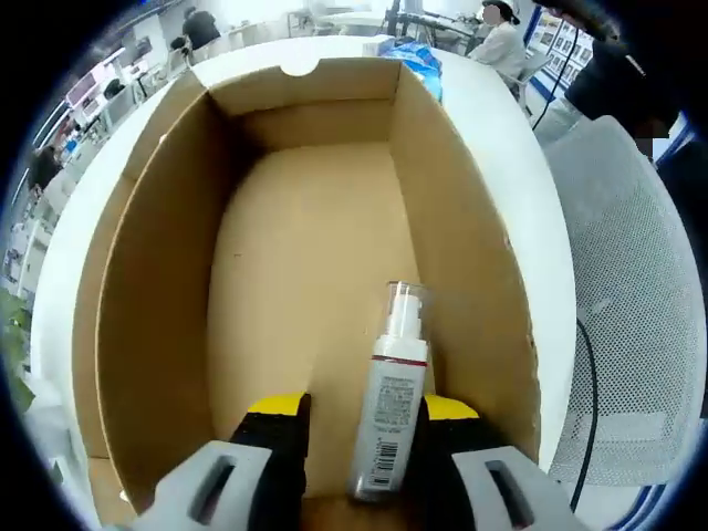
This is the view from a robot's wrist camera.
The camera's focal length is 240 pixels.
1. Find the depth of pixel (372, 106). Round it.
Approx. 15 cm
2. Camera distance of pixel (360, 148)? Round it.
Approx. 18 cm
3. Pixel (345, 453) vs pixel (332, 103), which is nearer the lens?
Pixel (345, 453)
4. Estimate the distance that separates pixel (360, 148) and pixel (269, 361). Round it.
Approx. 18 cm
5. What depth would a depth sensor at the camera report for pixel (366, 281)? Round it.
Approx. 15 cm
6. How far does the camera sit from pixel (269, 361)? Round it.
Approx. 13 cm
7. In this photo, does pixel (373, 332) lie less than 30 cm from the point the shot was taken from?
Yes
